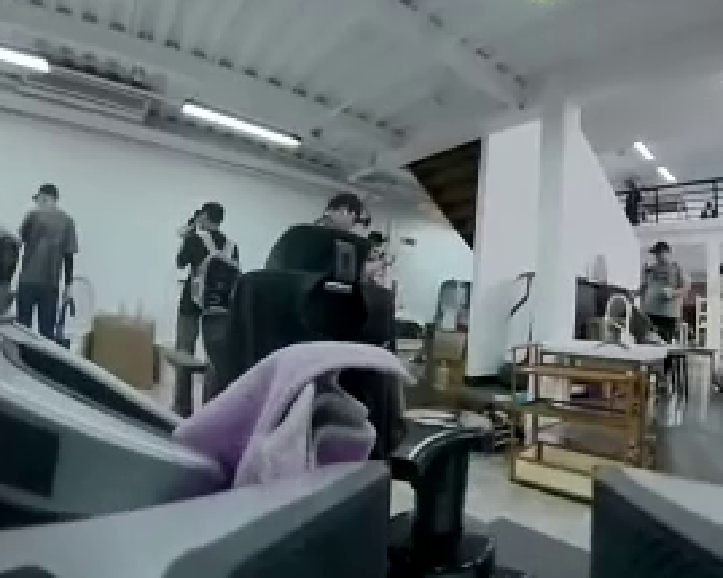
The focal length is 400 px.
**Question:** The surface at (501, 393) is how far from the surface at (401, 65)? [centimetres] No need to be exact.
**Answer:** 285 cm

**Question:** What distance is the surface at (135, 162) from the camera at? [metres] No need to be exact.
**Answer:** 4.37 m

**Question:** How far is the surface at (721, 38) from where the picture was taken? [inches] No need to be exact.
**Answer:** 64 in

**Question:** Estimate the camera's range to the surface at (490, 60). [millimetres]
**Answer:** 2799 mm

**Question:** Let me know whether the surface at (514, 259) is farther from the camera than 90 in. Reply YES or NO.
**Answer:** YES

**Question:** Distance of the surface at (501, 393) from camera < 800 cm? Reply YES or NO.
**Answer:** YES

